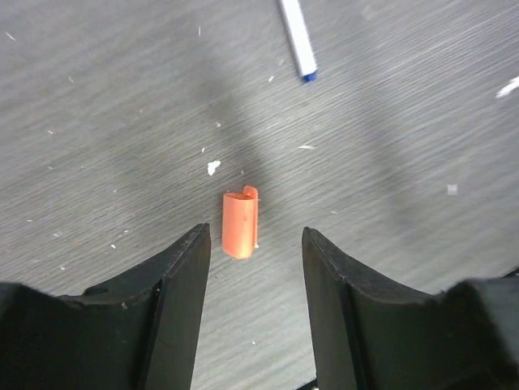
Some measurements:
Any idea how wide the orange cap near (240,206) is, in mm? about 22 mm
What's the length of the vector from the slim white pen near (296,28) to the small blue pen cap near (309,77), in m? about 0.030 m
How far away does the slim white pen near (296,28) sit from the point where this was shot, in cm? about 19.3 cm
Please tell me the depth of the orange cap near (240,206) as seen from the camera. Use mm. about 195 mm
